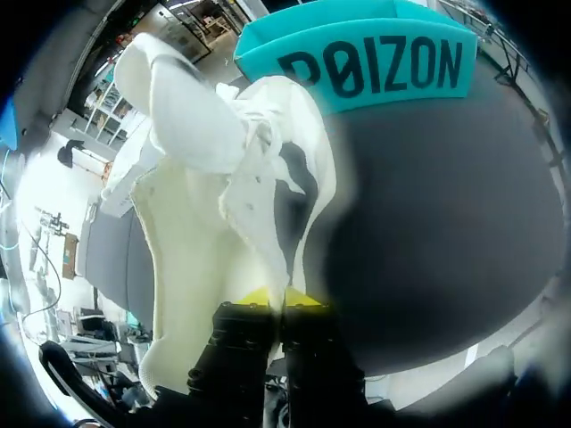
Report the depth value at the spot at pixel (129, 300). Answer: around 40.1 cm
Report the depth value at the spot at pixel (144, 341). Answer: around 114.5 cm
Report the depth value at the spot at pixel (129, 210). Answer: around 52.4 cm
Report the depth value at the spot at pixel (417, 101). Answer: around 21.3 cm
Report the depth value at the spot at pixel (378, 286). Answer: around 18.4 cm
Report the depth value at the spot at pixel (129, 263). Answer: around 43.8 cm
